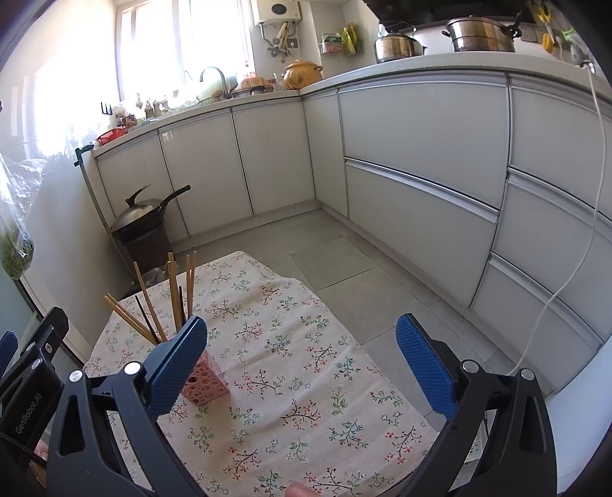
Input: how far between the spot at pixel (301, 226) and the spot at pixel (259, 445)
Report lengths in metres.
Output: 1.221 metres
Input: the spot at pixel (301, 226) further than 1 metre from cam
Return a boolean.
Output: true
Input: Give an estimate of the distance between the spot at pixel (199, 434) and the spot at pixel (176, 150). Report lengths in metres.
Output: 1.228 metres
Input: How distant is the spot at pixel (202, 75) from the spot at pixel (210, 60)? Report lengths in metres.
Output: 0.408 metres
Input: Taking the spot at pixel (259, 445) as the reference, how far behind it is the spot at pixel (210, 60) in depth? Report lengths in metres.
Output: 1.019 metres
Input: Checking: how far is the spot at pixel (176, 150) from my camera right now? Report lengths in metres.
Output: 1.026 metres
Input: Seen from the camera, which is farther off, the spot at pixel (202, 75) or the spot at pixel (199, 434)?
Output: the spot at pixel (202, 75)
